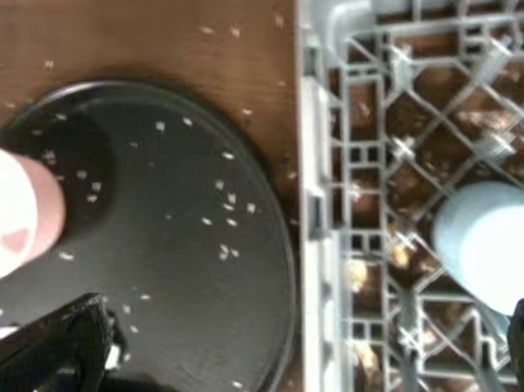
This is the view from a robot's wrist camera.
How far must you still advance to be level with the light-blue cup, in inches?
Close to 3.8 inches.
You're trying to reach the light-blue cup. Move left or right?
Confirmed: right.
